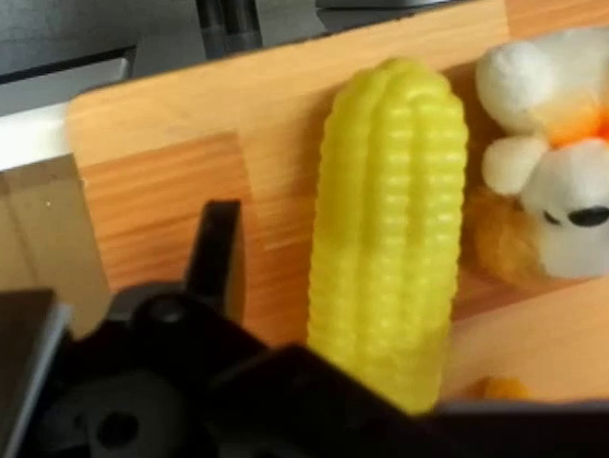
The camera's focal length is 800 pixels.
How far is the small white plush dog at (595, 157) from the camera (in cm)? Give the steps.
Actual span ≈ 5.6 cm
Endpoints: (590, 278), (602, 26)
Apparent span = √((602 - 590)² + (278 - 26)²) = 252 px
Depth = focal length × actual span / apparent span = 800 × 5.6 / 252 = 17.8 cm
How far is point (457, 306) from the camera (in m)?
0.203
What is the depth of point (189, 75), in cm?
18.2
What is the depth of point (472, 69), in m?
0.193
